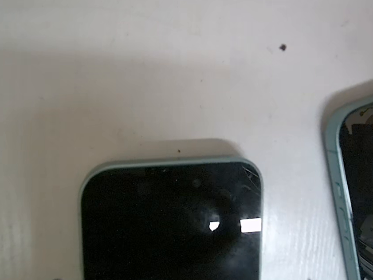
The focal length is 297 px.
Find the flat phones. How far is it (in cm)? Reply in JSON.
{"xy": [172, 258], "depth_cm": 11.7}
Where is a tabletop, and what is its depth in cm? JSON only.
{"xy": [84, 27], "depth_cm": 10.7}
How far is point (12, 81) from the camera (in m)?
0.104
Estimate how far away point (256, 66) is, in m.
0.125
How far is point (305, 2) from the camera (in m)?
0.127
